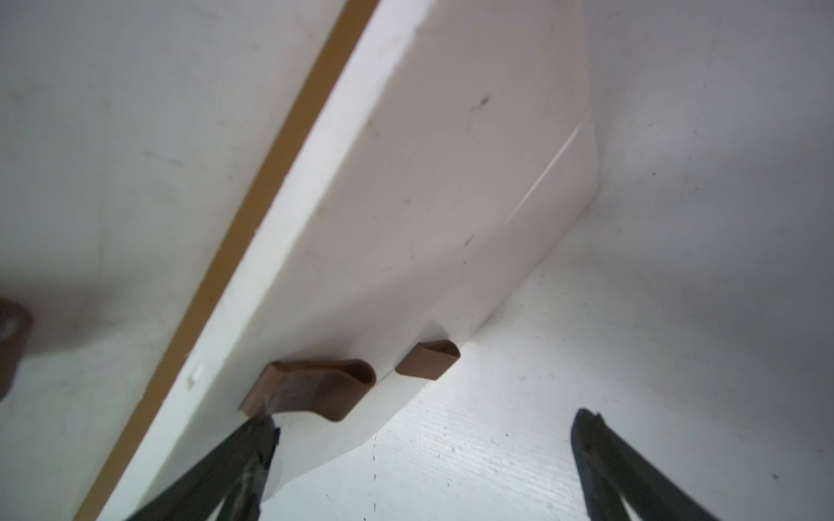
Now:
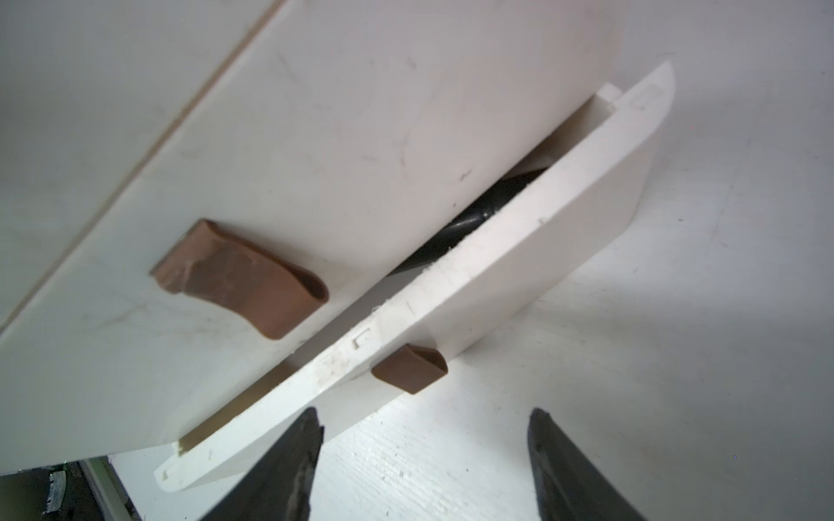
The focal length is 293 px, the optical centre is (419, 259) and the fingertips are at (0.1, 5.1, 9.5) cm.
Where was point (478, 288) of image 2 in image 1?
[474, 288]
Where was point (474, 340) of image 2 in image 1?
[481, 322]
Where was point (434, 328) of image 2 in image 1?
[442, 321]
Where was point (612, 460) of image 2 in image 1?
[628, 401]
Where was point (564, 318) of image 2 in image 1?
[564, 286]
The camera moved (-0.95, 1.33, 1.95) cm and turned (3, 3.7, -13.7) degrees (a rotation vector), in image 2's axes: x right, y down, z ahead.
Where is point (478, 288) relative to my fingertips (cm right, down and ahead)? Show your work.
In image 1: (474, 288)
Lens distortion: small
With the camera's turn undone = (474, 288) rotated by (-3, -3.7, 13.7) degrees = (445, 313)
Disparity in x = 445 - 478 = -33 px
Pixels from centre = 445 - 419 = 26 px
Depth = (focal length * move right - pixels from centre * move ahead) / disparity = (293 * (-0.95) - 26 * 1.95) / (-33) = (-278.35 - 50.7) / (-33) = -329.05 / (-33) = 10.0 cm
Right of the camera = (x - centre x) * depth / focal length = (478 - 419) * 10.0 / 293 = 2.0 cm
Down from the camera = (y - centre y) * depth / focal length = (288 - 259) * 10.0 / 293 = 1.0 cm
From the fingertips = (right, down, depth) - fingertips = (2.0, 1.0, 10.0) - (0.1, 5.1, 9.5) = (1.9, -4.1, 0.5) cm
Between the fingers? no
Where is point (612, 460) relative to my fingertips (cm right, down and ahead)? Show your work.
In image 1: (628, 401)
Lens distortion: small
With the camera's turn undone = (628, 401) rotated by (-3, -3.7, 13.7) degrees = (566, 458)
Disparity in x = 566 - 612 = -46 px
Pixels from centre = 566 - 419 = 147 px
Depth = (focal length * move right - pixels from centre * move ahead) / disparity = (293 * (-0.95) - 147 * 1.95) / (-46) = (-278.35 - 286.65) / (-46) = -565 / (-46) = 12.3 cm
Right of the camera: about 8.1 cm
Down from the camera: about 7.9 cm
From the fingertips = (right, down, depth) - fingertips = (8.1, 7.9, 12.3) - (0.1, 5.1, 9.5) = (8.0, 2.8, 2.8) cm
Between the fingers? no
